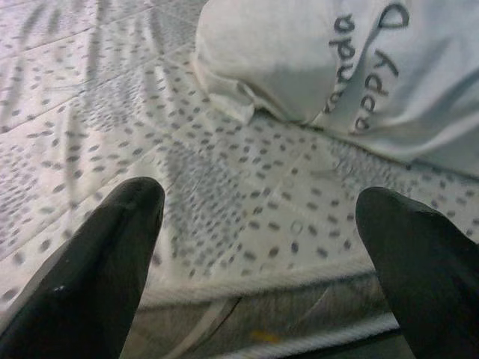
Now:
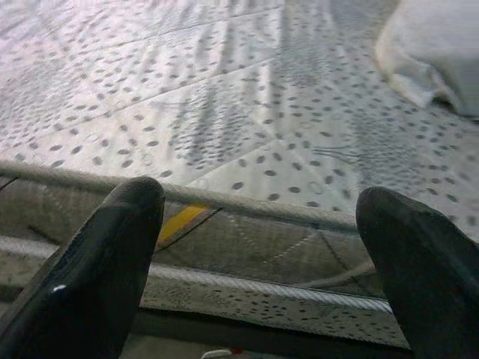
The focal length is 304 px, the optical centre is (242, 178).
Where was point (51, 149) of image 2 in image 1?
out of view
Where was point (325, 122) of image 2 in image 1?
[133, 170]
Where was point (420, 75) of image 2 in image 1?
[234, 91]
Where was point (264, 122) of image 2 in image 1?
[55, 189]
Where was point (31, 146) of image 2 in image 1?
out of view
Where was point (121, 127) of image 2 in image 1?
out of view
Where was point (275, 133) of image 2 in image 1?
[68, 202]
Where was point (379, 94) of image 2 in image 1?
[200, 118]
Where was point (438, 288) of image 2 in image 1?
on the gripper
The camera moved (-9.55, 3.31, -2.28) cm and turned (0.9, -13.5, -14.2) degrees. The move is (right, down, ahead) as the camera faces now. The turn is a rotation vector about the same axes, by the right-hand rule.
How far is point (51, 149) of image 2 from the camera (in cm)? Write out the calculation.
Match in image 1: out of view, so can't triangulate
Depth ≈ 22.0 cm
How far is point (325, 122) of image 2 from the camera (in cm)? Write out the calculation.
Match in image 1: (133, 170)
Lens distortion: small
With the camera's turn undone = (133, 170) rotated by (-0.9, 13.5, 14.2) degrees = (213, 159)
Shift in x = 213 - 325 = -112 px
Pixels from centre = 213 - 242 = -29 px
Depth = (focal length * move right - pixels from centre * move ahead) / shift = (304 * (-9.55) - (-29) * (-2.28)) / (-112) = (-2903.2 - 66.12) / (-112) = -2969.32 / (-112) = 26.5 cm
